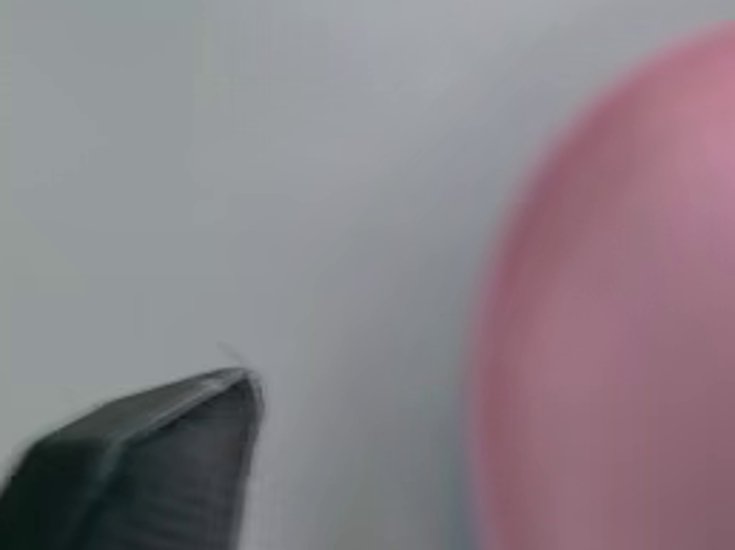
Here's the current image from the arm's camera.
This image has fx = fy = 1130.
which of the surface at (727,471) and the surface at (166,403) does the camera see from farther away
The surface at (727,471)
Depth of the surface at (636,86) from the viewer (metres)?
0.196 m
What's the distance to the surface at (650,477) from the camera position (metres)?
0.162 m
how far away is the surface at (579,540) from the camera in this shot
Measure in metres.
0.152 m
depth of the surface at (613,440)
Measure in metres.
0.165 m
